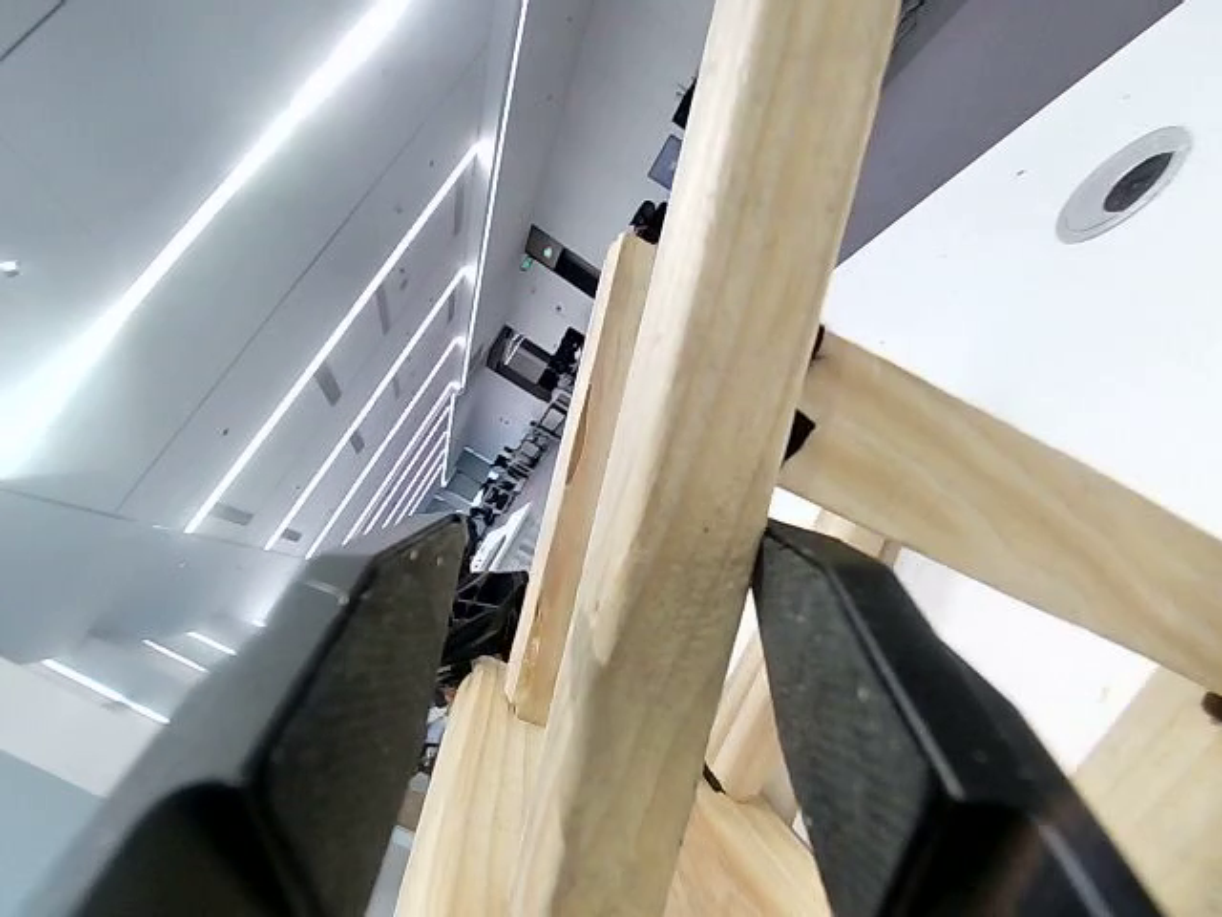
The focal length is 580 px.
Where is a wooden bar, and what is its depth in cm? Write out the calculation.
Pixel: (791, 71)
Edges: (614, 435), (774, 474)
Span in the image = sqrt((774 - 614)^2 + (474 - 435)^2) = 165 px
Actual span: about 2.5 cm
Distance from the camera = focal length * actual span / span in the image = 580 * 2.5 / 165 = 8.8 cm
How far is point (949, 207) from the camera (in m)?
0.407
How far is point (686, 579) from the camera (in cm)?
8.7
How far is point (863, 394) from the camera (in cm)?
10.1
